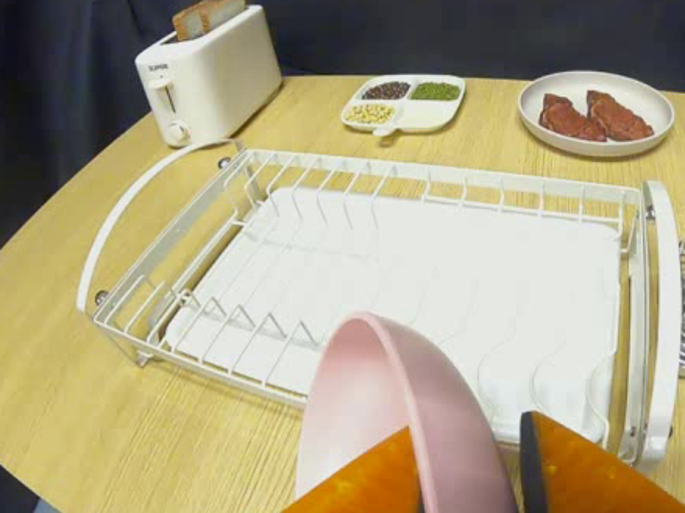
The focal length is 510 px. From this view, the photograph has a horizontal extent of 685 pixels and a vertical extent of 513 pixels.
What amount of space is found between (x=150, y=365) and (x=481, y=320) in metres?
0.281

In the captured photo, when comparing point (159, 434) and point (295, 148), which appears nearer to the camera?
point (159, 434)

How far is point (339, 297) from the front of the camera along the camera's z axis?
415 millimetres

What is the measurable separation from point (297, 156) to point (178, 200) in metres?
0.197

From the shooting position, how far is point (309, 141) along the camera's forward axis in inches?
24.51

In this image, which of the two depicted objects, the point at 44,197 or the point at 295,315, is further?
the point at 44,197

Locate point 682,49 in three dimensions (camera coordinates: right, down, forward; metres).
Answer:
(0.456, -0.332, 0.537)

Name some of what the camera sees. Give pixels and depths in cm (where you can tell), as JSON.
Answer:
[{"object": "white wire dish rack", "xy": [389, 270]}, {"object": "pink plate", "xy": [389, 395]}, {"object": "white toaster", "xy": [209, 75], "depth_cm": 58.0}]

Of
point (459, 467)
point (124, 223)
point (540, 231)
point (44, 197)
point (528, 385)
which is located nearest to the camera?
point (459, 467)

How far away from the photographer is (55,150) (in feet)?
3.120

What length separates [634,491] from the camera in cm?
9.0

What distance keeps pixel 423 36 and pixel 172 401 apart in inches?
26.33

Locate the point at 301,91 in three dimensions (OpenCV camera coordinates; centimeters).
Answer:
(-7.2, -28.3, 74.3)

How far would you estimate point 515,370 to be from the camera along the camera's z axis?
32.5 cm

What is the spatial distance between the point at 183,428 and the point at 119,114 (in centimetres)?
90.6

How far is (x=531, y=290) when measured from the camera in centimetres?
36.7

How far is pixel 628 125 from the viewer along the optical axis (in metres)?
0.494

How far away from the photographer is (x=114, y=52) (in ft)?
3.042
